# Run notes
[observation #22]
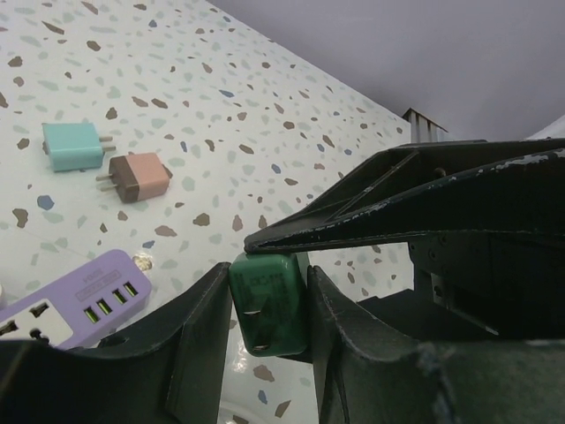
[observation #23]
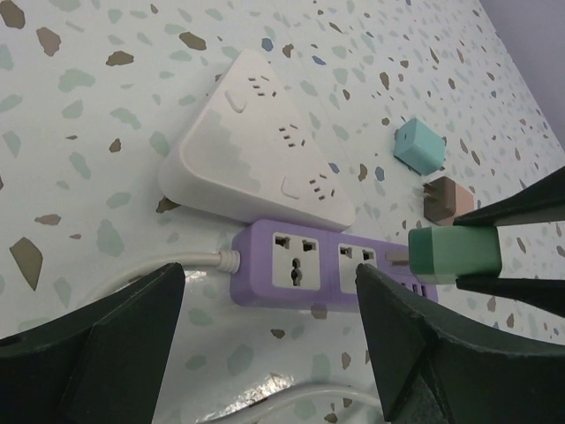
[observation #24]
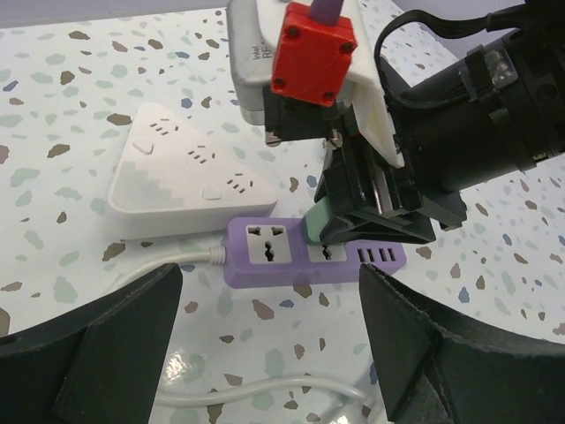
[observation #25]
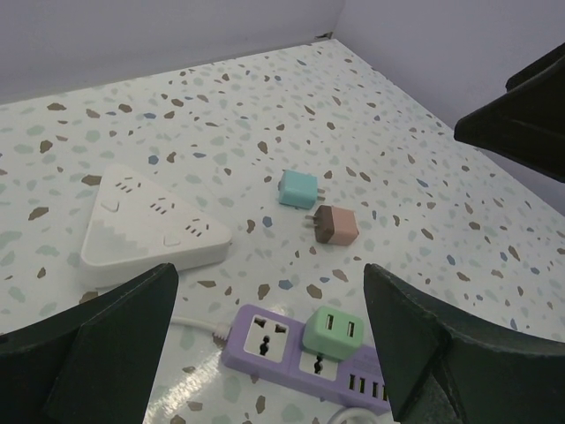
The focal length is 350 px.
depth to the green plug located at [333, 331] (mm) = 267
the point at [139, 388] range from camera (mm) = 109
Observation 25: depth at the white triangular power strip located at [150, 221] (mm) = 320
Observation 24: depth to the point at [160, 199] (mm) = 244
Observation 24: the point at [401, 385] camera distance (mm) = 96
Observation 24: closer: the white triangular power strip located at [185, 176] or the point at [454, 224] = point at [454, 224]
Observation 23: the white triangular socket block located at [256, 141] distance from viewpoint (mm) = 215
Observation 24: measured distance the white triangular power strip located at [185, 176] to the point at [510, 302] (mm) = 350
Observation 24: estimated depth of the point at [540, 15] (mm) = 123
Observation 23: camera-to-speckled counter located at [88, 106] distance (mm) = 211
